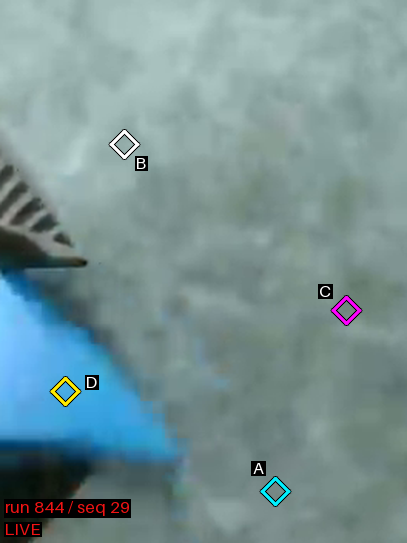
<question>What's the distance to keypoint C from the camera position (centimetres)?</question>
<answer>10.0</answer>
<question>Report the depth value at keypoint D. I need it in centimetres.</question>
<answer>10.5</answer>
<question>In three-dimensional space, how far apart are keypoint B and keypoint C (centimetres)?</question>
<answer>4.3</answer>
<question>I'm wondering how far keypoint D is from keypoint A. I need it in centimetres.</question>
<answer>3.5</answer>
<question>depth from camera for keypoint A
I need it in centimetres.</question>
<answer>10.0</answer>
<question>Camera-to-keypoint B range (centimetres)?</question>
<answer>11.3</answer>
